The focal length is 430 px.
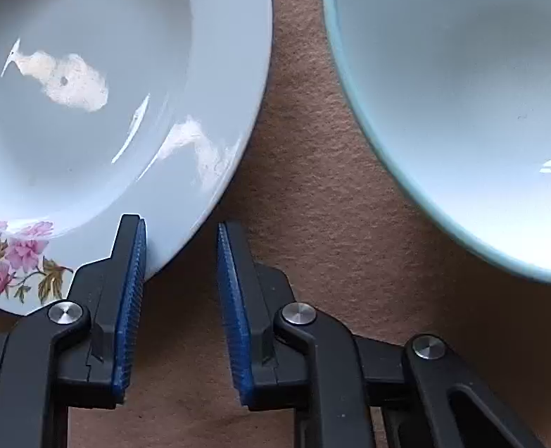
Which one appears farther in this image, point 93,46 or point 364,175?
point 93,46

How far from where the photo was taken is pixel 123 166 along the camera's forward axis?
14.6 centimetres

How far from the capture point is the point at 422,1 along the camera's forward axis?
0.095 metres

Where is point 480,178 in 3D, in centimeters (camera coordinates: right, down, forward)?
(5.1, -0.8, 9.8)

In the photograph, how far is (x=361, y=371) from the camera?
0.074 metres

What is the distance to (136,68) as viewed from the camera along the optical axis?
14.8 centimetres

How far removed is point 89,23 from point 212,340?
0.448 feet

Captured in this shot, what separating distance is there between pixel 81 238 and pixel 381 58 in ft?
0.367

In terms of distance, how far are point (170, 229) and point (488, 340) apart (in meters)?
0.105

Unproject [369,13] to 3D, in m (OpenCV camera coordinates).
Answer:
(0.021, -0.042, 0.082)

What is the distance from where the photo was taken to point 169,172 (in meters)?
0.129

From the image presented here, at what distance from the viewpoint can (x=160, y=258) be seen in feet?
0.404

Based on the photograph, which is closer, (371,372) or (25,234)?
(371,372)

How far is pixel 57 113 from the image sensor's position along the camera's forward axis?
15.8 centimetres

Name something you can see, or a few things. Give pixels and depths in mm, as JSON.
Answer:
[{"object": "large floral plate", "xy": [68, 84], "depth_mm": 157}, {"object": "pale blue bowl", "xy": [526, 48], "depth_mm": 108}]

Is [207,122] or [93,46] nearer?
[207,122]

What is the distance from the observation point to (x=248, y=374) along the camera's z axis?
7.7 cm

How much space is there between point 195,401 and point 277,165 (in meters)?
0.088
